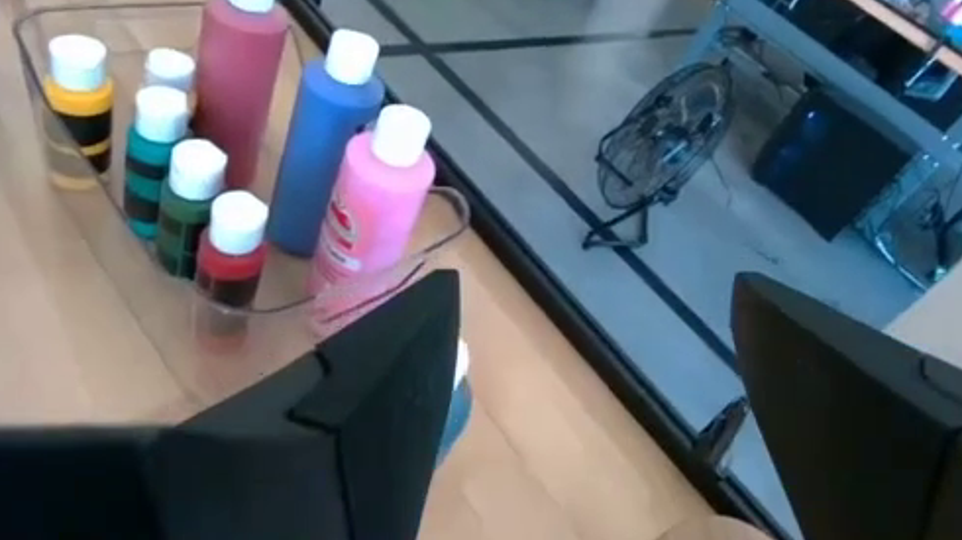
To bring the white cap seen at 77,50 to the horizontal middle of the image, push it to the right.
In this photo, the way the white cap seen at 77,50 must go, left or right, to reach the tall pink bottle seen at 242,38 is right.
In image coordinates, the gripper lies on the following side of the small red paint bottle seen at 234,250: right.
